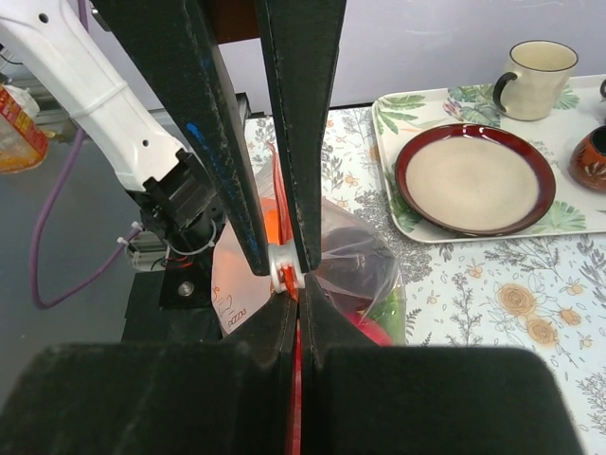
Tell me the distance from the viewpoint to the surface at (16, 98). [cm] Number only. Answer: 68.8
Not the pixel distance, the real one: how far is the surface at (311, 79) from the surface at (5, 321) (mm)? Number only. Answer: 569
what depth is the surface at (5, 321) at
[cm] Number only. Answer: 47.2
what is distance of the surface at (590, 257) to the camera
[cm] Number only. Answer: 44.3
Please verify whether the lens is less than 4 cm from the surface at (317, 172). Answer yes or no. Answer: no
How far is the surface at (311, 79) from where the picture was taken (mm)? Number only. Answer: 79
